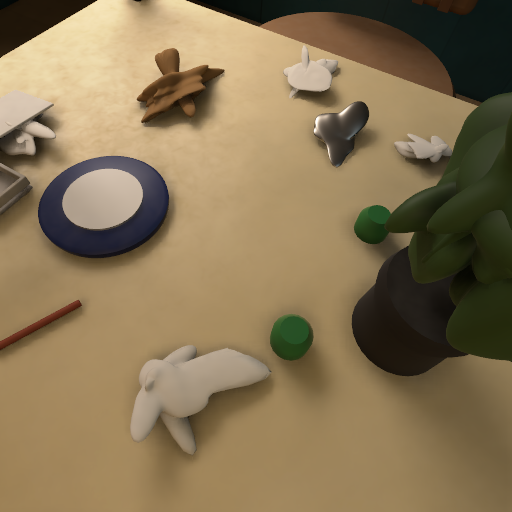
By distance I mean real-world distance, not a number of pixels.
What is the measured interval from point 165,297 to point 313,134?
512 mm

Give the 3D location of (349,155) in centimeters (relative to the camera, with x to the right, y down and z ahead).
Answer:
(21.2, -22.8, 81.3)

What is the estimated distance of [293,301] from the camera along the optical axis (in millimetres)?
623

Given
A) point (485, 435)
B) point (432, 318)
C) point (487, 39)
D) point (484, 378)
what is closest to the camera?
point (432, 318)

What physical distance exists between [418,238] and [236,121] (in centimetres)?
59.0

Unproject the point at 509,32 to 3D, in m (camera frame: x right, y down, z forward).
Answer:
(1.390, -1.225, 1.967)

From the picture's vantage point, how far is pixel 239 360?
1.802 feet

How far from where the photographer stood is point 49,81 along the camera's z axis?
34.75 inches

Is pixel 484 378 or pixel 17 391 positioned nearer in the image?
pixel 17 391

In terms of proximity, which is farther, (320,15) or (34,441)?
(320,15)

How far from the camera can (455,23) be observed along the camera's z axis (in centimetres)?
205.6

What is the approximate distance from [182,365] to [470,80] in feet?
8.399

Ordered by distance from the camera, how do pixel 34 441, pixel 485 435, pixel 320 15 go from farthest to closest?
pixel 320 15 > pixel 485 435 > pixel 34 441

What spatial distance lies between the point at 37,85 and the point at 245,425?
0.909 meters

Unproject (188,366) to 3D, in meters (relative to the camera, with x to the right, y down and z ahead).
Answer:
(-0.100, 0.164, 0.534)

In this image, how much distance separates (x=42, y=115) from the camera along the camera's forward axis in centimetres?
82.1

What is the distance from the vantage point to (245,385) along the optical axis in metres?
0.532

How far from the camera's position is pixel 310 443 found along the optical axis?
0.513 metres

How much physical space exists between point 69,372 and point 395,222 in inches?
19.89

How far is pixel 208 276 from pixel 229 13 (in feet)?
8.997

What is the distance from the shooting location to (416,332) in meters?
0.445

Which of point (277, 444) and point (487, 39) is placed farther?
point (487, 39)

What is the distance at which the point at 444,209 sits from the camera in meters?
0.291
